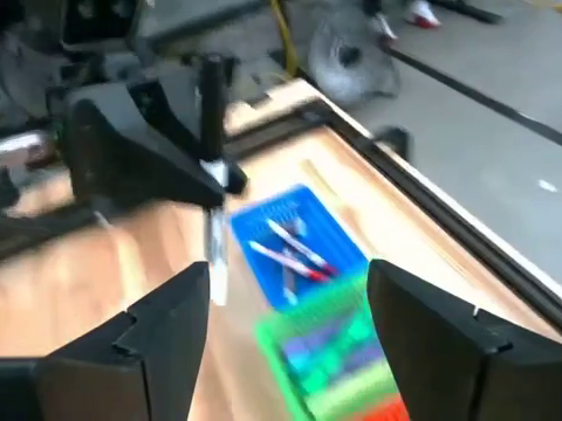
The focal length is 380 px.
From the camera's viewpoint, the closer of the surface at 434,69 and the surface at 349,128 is the surface at 349,128.
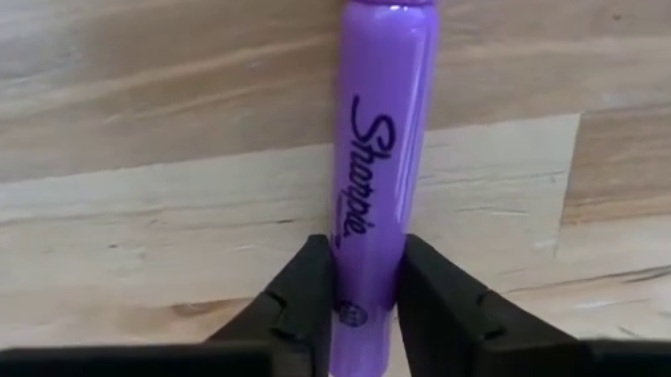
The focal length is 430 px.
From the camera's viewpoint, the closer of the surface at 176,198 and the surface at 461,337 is the surface at 461,337.
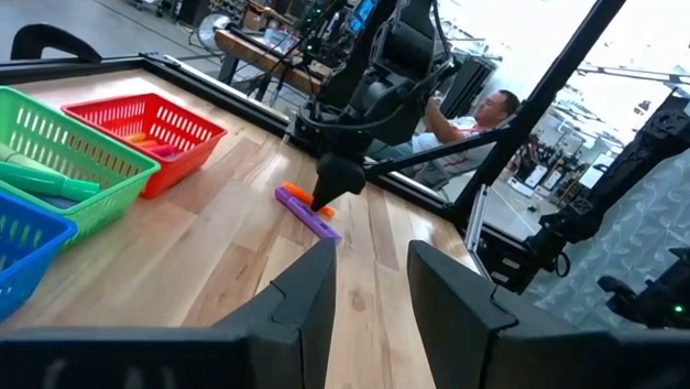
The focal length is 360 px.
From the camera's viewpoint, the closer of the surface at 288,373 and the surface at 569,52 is the surface at 288,373.
